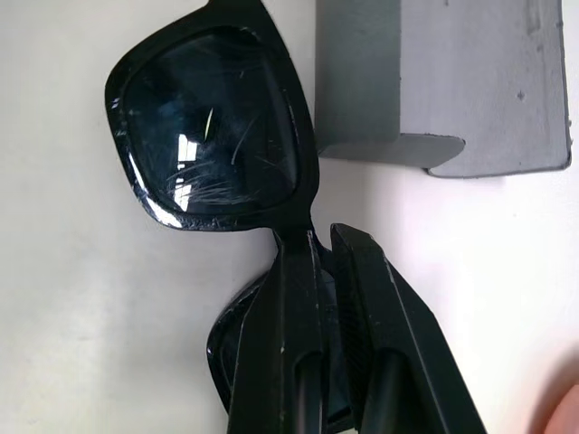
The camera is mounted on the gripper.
point (109, 323) vs point (348, 267) nearer = Point (348, 267)
depth of point (158, 212) = 9 centimetres
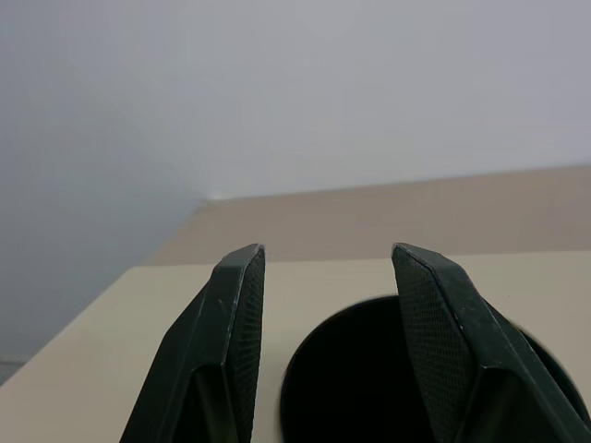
depth of point (458, 323) = 6 centimetres
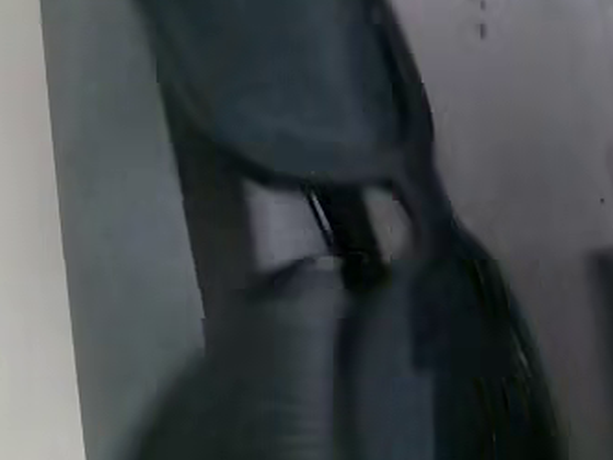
depth of point (94, 230) = 10 centimetres
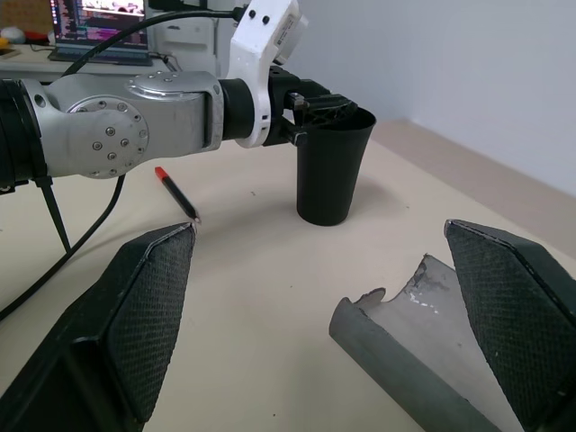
depth of point (203, 87) = 26 centimetres
